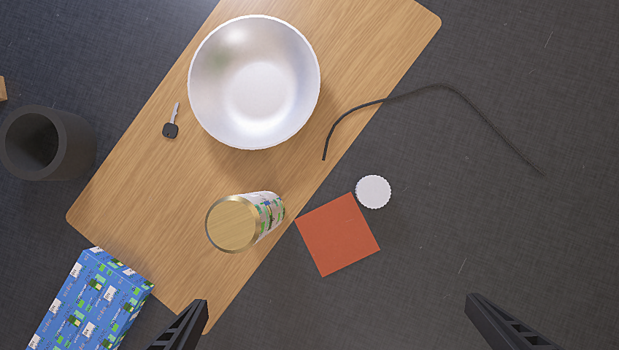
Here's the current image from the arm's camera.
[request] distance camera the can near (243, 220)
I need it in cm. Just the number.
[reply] 26.6
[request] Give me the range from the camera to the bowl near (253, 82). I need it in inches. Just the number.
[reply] 15.8
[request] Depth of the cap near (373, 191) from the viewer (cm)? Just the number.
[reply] 36.0
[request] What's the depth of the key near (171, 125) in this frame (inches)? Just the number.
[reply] 16.2
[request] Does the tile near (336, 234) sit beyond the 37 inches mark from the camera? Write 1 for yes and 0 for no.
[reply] 0
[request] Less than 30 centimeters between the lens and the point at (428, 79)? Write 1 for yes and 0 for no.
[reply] 0
